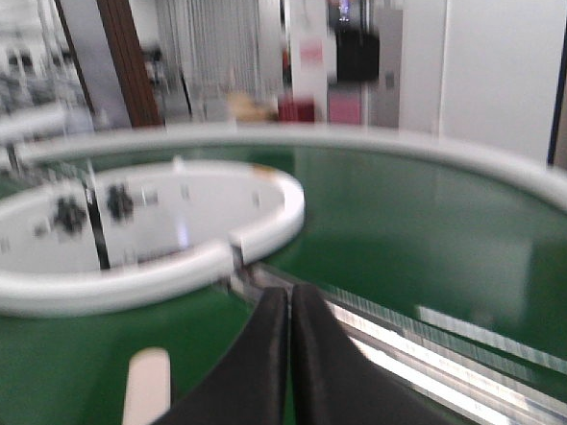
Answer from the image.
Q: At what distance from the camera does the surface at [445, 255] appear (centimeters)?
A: I'd estimate 75.2 cm.
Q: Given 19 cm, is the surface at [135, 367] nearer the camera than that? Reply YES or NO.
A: NO
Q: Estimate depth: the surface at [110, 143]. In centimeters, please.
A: Approximately 162.5 cm.
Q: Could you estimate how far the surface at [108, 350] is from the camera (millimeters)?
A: The surface at [108, 350] sits about 569 mm away.
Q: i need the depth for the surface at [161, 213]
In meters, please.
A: 1.182 m from the camera.
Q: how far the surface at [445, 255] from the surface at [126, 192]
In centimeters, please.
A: Looks like 75.0 cm.
